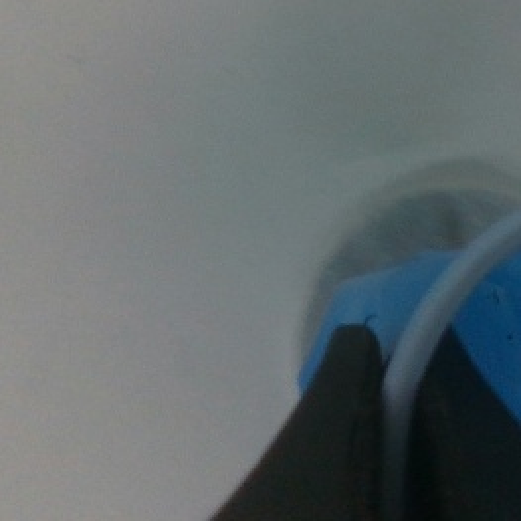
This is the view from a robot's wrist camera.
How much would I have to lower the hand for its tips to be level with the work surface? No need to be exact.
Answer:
135 millimeters.
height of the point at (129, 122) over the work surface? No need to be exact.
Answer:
0 millimeters.
